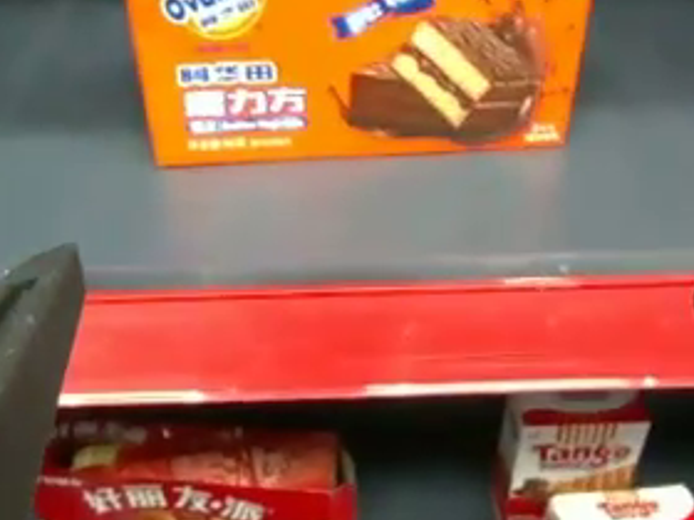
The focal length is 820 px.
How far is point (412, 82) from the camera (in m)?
0.320
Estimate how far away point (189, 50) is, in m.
0.309
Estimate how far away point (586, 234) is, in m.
0.292
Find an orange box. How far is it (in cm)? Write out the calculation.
Pixel: (360, 11)
Endpoints: (132, 27), (588, 13)
Apparent span = √((588 - 132)² + (27 - 13)²) = 456 px
Actual span ≈ 17.0 cm
Distance = focal length × actual span / apparent span = 820 × 17.0 / 456 = 30.6 cm
